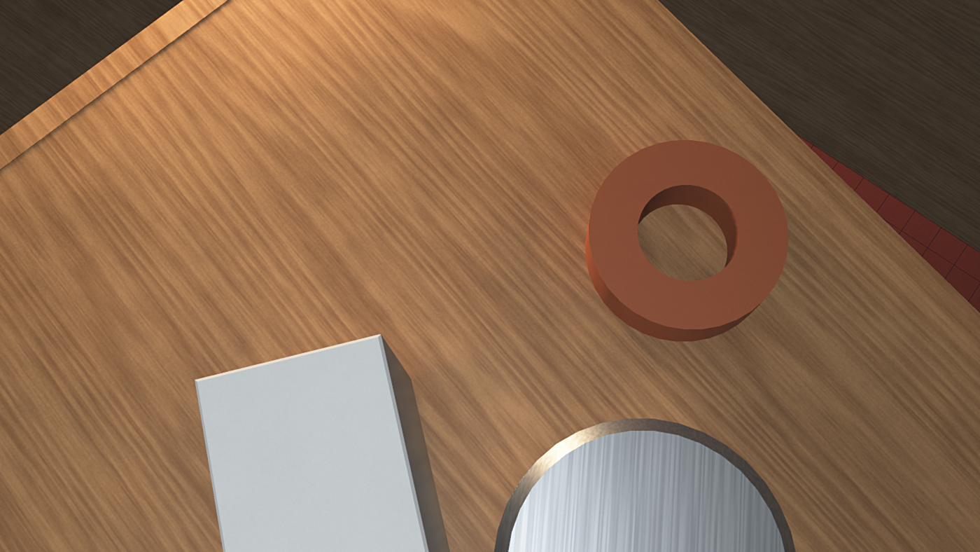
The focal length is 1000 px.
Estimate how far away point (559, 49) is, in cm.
35.6
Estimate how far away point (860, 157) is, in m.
1.625
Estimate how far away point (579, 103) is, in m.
0.350
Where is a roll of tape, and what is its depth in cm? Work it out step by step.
Location: (708, 192)
Edges: (611, 311), (755, 167)
Size in the image = sqrt((755 - 611)^2 + (311 - 167)^2) = 204 px
Real size ≈ 6.6 cm
Distance from the camera = focal length * real size / size in the image = 1000 * 6.6 / 204 = 32.4 cm
